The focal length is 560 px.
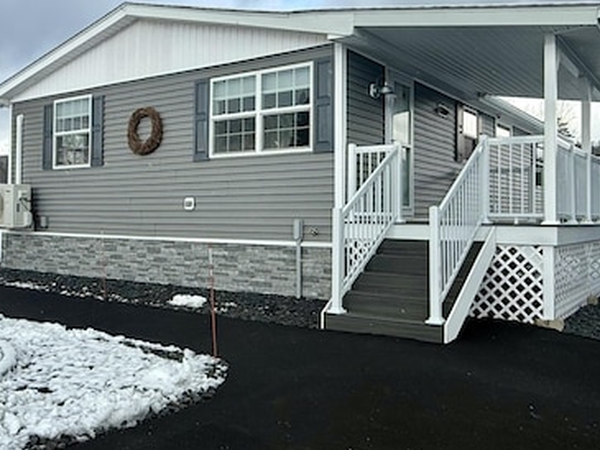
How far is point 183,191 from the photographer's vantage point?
349 inches

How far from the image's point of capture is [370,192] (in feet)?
22.7

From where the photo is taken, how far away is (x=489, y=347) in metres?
5.59

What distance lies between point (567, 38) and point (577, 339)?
352cm

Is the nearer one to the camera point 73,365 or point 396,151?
point 73,365

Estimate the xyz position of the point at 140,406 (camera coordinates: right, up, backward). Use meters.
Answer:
(-1.06, -1.19, -3.73)

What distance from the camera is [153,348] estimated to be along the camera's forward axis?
17.4 ft

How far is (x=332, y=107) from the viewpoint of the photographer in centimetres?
739

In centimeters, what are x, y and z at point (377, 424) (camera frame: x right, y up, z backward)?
(47, -124, -363)

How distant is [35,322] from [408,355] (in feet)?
14.0

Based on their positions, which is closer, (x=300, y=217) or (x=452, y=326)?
(x=452, y=326)

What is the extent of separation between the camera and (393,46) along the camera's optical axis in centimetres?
783

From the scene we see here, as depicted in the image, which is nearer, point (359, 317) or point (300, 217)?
point (359, 317)

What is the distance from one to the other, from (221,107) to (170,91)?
1.13 metres

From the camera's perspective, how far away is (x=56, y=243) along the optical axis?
416 inches

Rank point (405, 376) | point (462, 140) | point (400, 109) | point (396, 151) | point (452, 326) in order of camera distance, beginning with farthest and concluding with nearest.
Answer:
point (462, 140) > point (400, 109) > point (396, 151) > point (452, 326) > point (405, 376)

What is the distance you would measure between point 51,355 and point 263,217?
377 centimetres

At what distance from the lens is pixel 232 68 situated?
8296 millimetres

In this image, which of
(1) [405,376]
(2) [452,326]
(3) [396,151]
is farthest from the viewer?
(3) [396,151]

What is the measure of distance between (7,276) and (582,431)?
1000cm

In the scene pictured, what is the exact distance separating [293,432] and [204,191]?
18.6ft

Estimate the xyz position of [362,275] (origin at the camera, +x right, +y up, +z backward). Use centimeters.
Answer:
(71, -57, -668)

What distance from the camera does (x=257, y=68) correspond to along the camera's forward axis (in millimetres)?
8058
